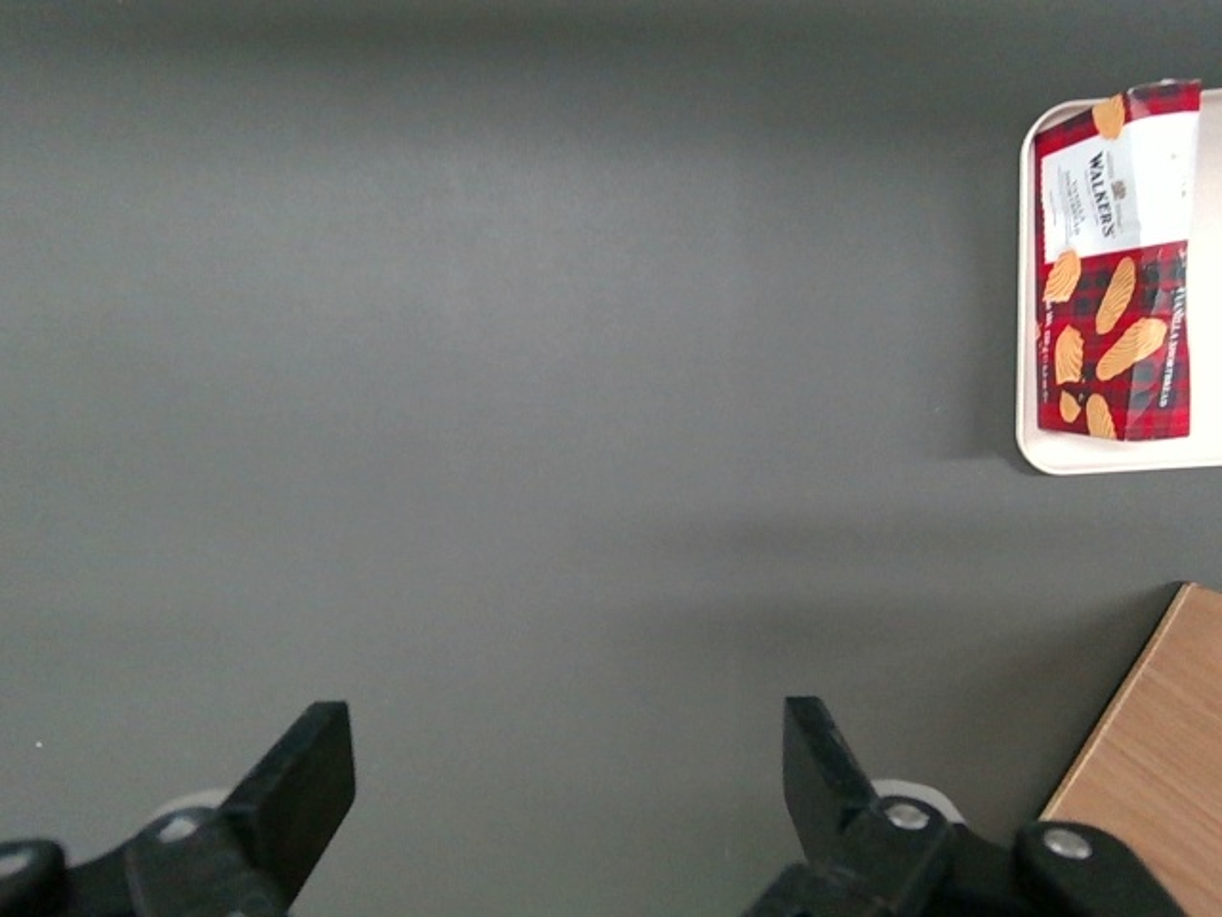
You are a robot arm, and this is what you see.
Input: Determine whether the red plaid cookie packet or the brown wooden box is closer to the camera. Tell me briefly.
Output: The red plaid cookie packet.
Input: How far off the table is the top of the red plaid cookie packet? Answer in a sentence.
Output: It reaches 4.1 inches.
